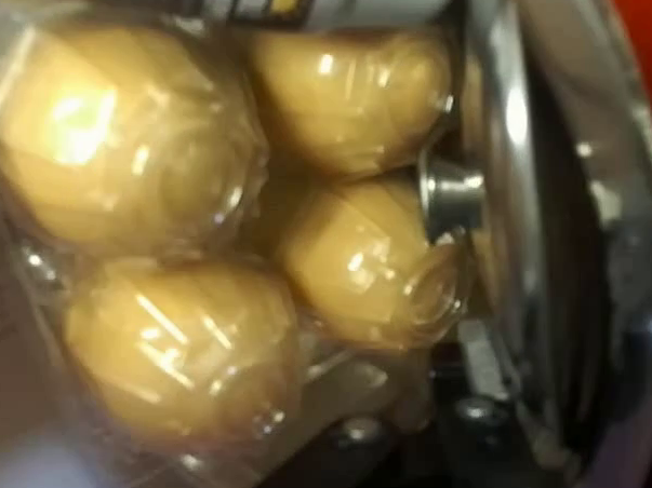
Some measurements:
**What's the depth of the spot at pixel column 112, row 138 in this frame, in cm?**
around 12.2 cm

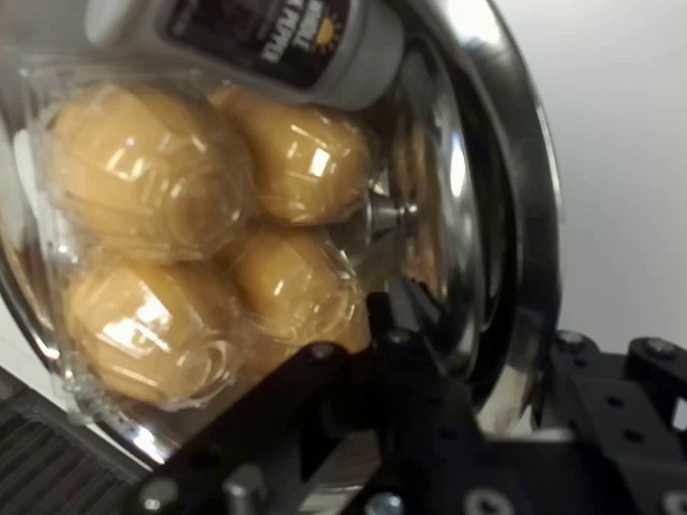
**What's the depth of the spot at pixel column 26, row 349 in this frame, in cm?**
around 33.7 cm

